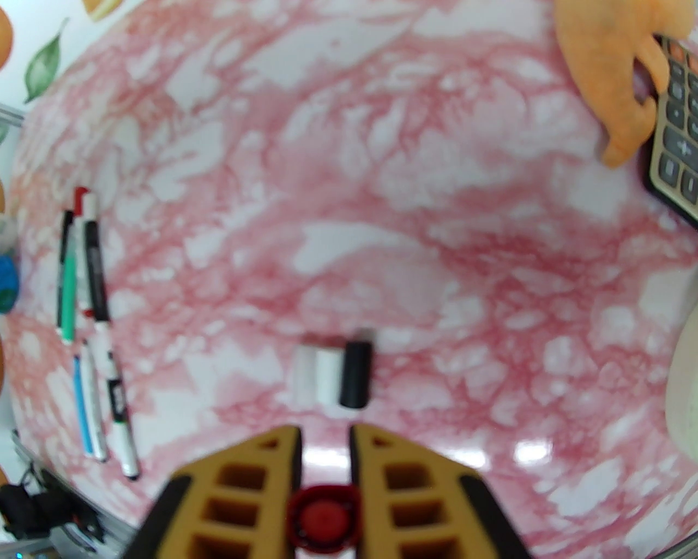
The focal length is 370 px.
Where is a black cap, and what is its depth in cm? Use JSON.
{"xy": [357, 352], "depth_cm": 19.2}
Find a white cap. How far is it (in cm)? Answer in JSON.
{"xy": [88, 198], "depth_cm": 31.5}
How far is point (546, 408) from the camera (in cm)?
16.0
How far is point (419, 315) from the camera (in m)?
0.194
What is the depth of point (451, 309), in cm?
18.7
